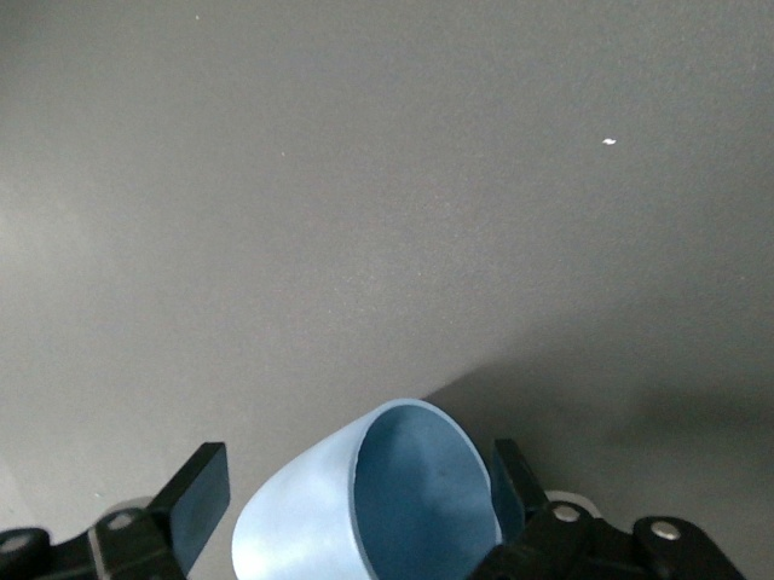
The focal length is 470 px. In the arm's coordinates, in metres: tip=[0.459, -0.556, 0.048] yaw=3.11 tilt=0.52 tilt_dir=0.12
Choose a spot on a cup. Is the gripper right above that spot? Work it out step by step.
Cup: pixel (388, 500)
Going straight down, the gripper lands at: (361, 472)
Offset right in the image ≈ -0.008 m, after correcting for the viewing angle (in raw pixels, the point is right of the landing spot)
Offset up in the image ≈ -0.032 m
Image right, in the arm's axes = (cos(yaw), sin(yaw)) = (cos(3.11), sin(3.11)) = (-1.000, 0.032)
Image up, in the arm's axes = (-sin(yaw), cos(yaw)) = (-0.032, -1.000)
Move = offset right · image right + offset up · image up = -0.008 · (-1.000, 0.032) + (-0.032) · (-0.032, -1.000) = (0.009, 0.032) m
New position = tip + move = (0.459, -0.556) + (0.009, 0.032) = (0.468, -0.524) m
Distance to move = √(0.009² + 0.032²) = 0.033 m
Lined up (within 0.02 m)? 0.033 ≥ 0.02, so no
